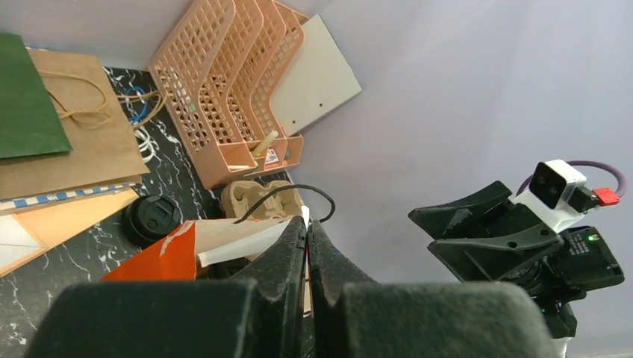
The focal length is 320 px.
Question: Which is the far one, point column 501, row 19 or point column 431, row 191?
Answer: Point column 431, row 191

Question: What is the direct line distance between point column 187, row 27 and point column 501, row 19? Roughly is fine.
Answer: 648 mm

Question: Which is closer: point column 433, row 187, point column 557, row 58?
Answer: Point column 557, row 58

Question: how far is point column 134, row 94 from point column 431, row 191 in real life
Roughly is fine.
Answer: 709 mm

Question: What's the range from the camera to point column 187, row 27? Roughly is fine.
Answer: 654 mm

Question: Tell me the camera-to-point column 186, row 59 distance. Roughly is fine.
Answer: 681 mm

